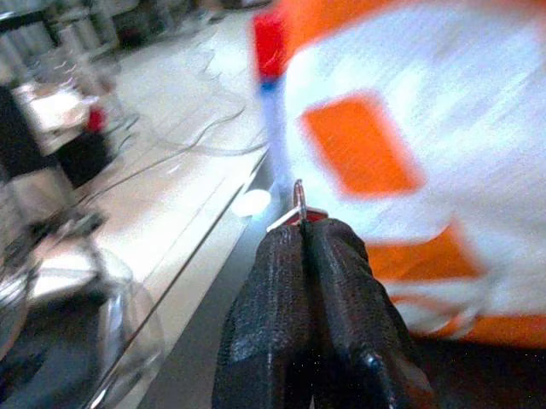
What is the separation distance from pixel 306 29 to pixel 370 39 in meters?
0.03

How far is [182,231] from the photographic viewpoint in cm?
121.9

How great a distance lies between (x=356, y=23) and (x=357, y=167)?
0.210ft

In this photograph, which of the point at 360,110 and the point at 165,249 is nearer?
the point at 360,110

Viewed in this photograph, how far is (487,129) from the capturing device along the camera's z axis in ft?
0.44

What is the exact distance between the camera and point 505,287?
0.17 m

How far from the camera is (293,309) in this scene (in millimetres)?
61

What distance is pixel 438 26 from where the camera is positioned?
0.13m

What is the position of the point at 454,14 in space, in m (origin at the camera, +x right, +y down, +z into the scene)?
(0.065, -0.067, 0.123)

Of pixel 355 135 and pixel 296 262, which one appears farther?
pixel 355 135

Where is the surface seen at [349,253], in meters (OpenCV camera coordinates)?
(0.016, 0.011, 0.074)

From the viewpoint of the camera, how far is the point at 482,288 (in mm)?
171

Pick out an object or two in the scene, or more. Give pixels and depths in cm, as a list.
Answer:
- keys (299, 209): 11.4 cm

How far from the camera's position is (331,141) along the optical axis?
0.574 feet

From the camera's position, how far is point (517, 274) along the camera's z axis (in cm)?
16.0

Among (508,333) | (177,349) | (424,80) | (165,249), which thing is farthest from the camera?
(165,249)

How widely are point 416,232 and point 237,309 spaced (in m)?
0.13

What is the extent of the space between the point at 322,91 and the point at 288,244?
11.2 cm
